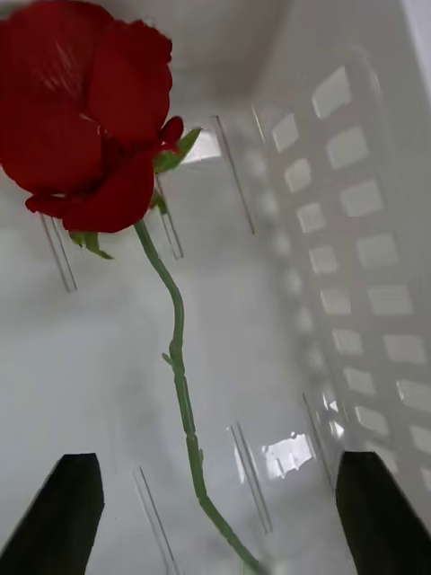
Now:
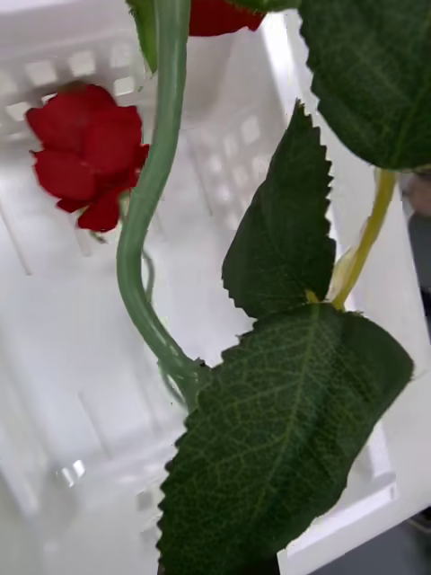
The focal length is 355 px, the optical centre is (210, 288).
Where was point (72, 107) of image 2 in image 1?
[62, 22]
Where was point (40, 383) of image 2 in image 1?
out of view
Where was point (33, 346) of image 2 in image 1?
out of view
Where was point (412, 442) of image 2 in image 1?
out of view
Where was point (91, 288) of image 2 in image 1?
[76, 340]
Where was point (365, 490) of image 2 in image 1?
out of view
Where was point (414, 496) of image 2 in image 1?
out of view
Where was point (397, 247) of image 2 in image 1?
out of view
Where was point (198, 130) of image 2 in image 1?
[235, 119]
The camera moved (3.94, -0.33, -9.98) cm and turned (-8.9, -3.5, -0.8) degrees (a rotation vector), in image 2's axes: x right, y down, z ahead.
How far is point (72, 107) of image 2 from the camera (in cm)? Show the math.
In image 1: (62, 22)
Lens distortion: too large to triangulate
Depth by eye ≈ 20.8 cm
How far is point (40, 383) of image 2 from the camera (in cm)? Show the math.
In image 1: out of view, so can't triangulate
Depth by eye ≈ 29.5 cm
